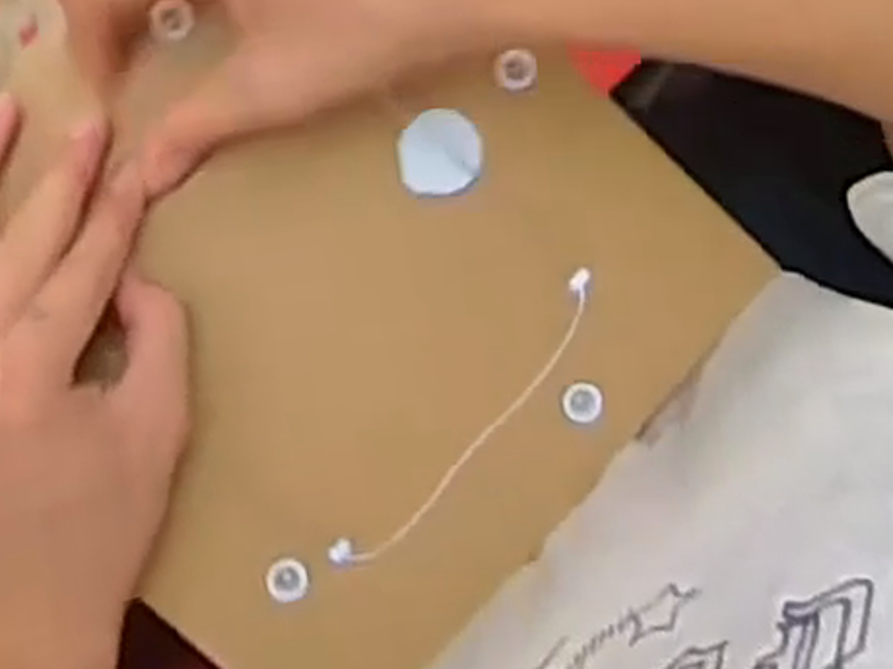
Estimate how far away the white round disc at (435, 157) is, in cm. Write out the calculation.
Edge pixels: (440, 108), (440, 196)
Real span ≈ 2.8 cm
Apparent span = 196 − 108 = 88 px
Focal length ≈ 1340 px
Distance from the camera = focal length × real span / apparent span = 1340 × 2.8 / 88 = 42.6 cm
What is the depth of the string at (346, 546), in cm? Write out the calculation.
Edge pixels: (591, 285), (342, 565)
Real span ≈ 12.2 cm
Apparent span = √((591 − 342)² + (565 − 285)²) = 375 px
Distance from the camera = focal length × real span / apparent span = 1340 × 12.2 / 375 = 43.6 cm
